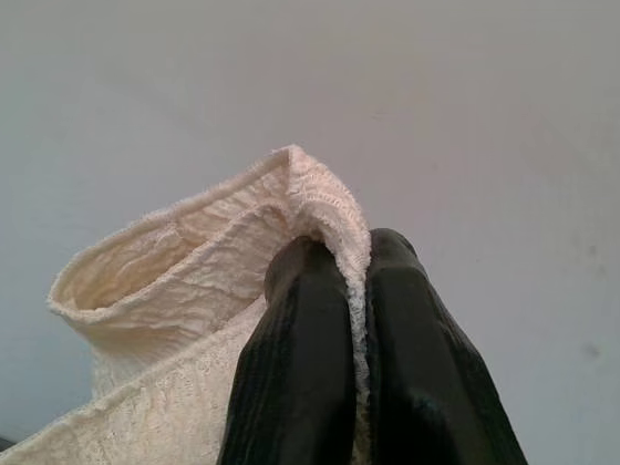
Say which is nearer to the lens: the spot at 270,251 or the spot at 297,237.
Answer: The spot at 297,237.
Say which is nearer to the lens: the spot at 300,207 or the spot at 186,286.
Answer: The spot at 300,207.
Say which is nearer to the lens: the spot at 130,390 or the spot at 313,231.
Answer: The spot at 313,231.
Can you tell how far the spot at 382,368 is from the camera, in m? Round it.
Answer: 0.06 m.
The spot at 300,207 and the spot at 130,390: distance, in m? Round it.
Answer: 0.06 m.
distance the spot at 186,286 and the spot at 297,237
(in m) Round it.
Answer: 0.04 m.
